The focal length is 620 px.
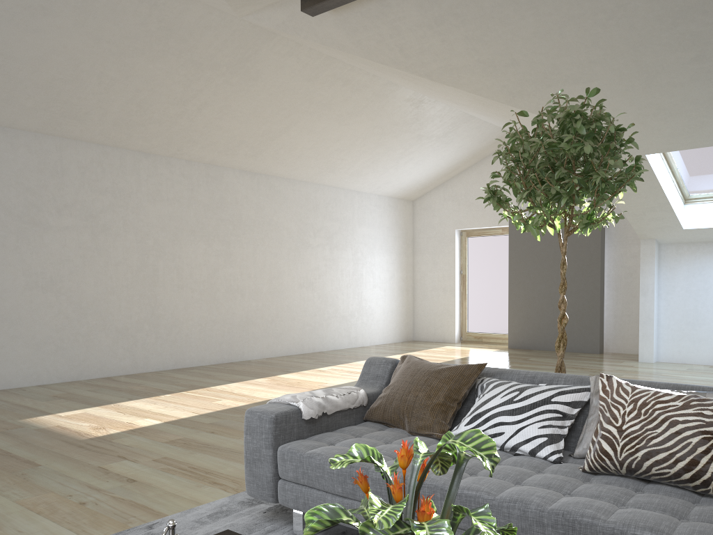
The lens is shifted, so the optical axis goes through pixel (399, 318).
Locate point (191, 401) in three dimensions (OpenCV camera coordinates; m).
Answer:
(-1.96, 0.78, 5.83)

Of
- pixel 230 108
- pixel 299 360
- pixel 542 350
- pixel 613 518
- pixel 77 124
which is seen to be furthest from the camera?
pixel 542 350

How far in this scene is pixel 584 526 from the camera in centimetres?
178

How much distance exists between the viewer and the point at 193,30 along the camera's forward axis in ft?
19.6

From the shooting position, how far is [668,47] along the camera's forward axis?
5146 millimetres

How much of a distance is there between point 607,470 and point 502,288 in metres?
9.37

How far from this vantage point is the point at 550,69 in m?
5.72

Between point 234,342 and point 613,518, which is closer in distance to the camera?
point 613,518

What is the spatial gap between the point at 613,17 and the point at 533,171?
8.97 ft

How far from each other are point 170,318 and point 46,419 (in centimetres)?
317

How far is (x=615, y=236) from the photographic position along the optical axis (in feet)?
32.3

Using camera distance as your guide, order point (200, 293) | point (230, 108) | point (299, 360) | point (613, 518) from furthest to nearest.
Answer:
point (299, 360), point (200, 293), point (230, 108), point (613, 518)

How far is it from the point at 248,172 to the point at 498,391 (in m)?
7.35

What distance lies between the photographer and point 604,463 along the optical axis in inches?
83.7

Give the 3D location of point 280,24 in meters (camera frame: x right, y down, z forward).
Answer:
(-1.15, -2.84, 5.97)

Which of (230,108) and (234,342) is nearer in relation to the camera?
(230,108)

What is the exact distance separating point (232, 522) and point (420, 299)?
31.5ft

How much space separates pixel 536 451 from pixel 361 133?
24.3 feet

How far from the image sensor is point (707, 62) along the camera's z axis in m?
5.21

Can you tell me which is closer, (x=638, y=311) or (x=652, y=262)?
(x=652, y=262)

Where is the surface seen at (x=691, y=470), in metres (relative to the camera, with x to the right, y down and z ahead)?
(0.91, 0.48, 1.94)

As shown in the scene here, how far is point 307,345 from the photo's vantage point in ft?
33.0

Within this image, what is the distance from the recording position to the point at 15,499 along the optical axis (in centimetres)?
313
